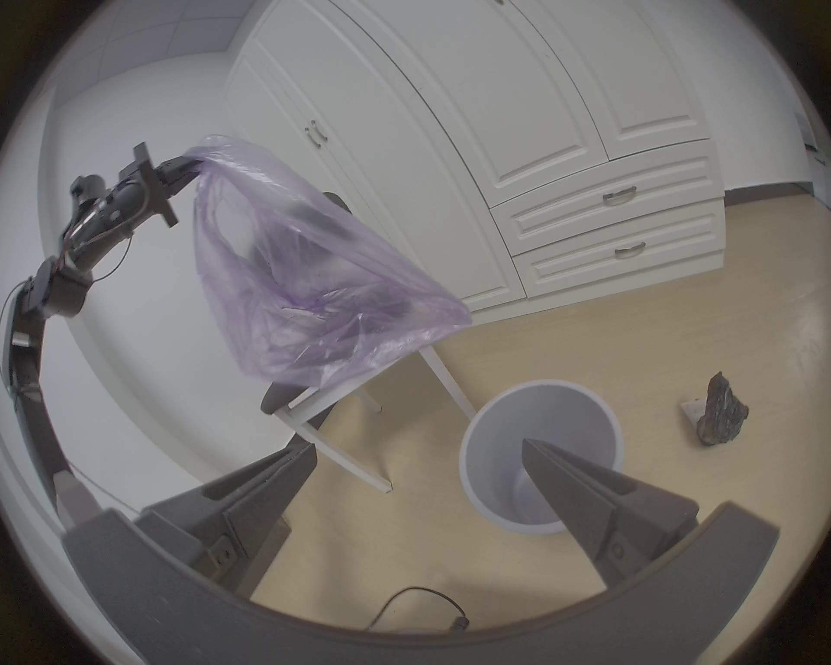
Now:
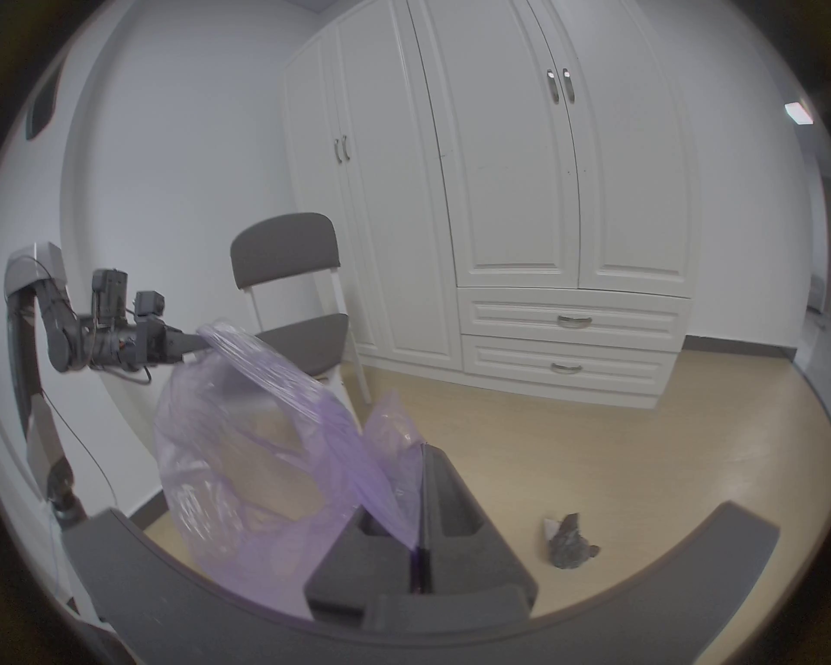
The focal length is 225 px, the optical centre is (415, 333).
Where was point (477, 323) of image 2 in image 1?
[524, 238]
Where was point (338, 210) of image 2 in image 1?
[337, 190]
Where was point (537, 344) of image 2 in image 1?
[593, 235]
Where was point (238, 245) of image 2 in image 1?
[253, 257]
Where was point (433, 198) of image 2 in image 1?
[427, 132]
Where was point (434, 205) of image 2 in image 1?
[432, 138]
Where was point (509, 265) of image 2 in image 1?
[533, 163]
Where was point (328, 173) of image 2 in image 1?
[311, 162]
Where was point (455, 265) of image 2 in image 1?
[479, 186]
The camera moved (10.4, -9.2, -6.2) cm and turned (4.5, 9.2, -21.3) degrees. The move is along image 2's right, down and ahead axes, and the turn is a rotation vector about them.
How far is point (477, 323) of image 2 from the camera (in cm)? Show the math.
In image 1: (524, 238)
Lens distortion: too large to triangulate
Depth ≈ 80.7 cm
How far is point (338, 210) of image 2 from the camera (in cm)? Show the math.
In image 1: (337, 190)
Lens distortion: too large to triangulate
Depth ≈ 87.6 cm
